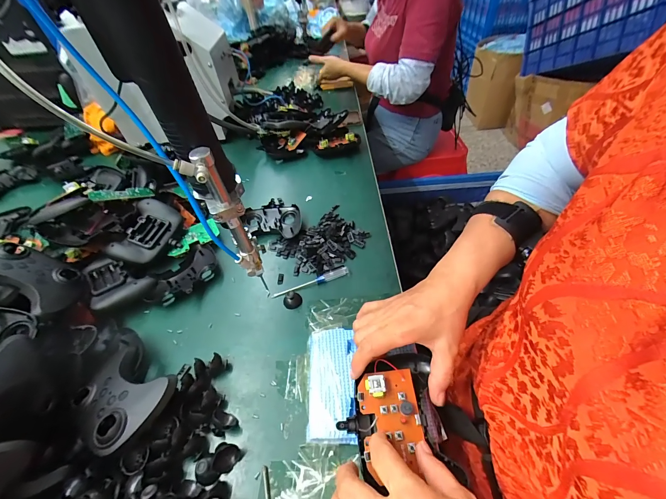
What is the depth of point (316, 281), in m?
0.433
